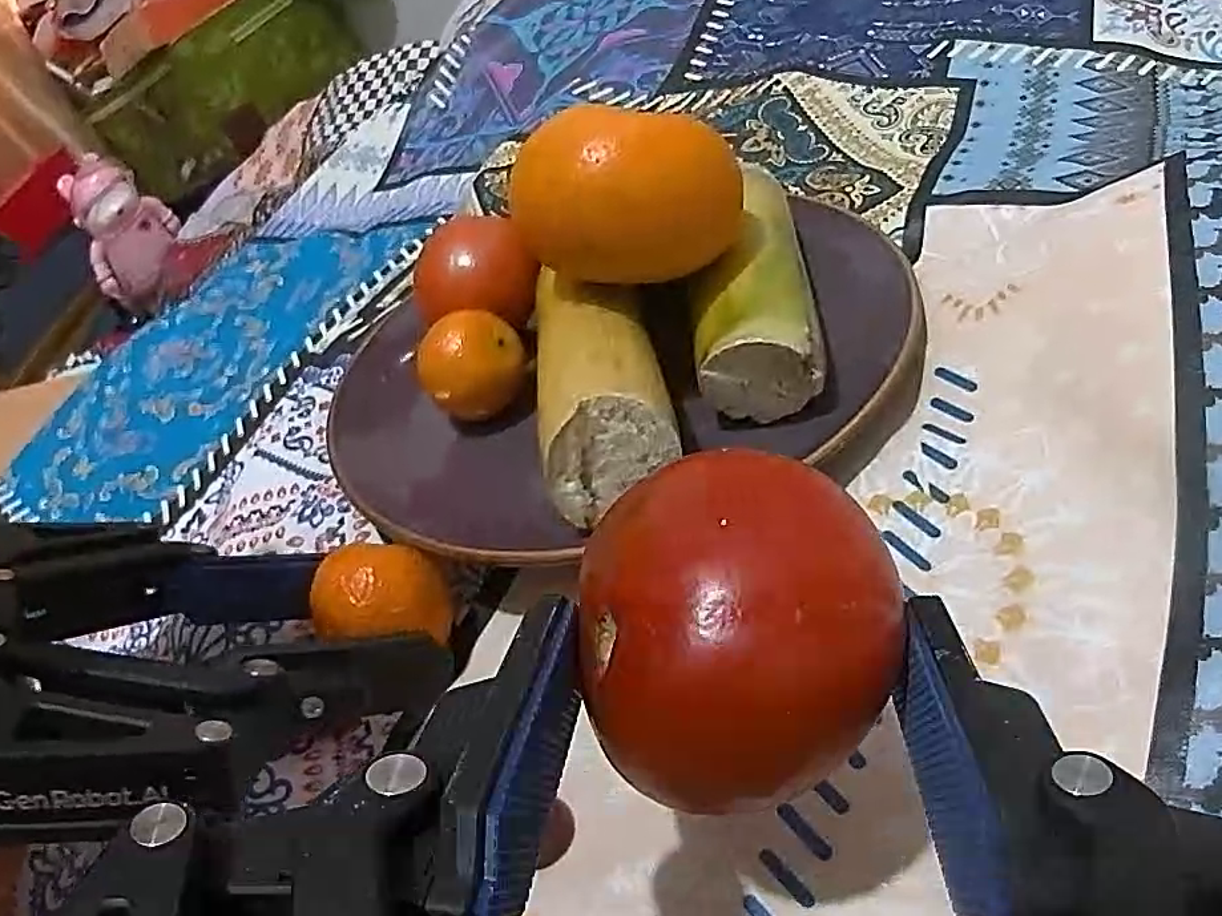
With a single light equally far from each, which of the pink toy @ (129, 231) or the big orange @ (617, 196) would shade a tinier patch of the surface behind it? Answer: the big orange
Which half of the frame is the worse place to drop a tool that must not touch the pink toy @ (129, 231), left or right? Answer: left
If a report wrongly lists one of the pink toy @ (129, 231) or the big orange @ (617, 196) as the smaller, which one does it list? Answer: the pink toy
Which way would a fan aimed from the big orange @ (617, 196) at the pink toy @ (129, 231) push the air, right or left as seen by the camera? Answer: left
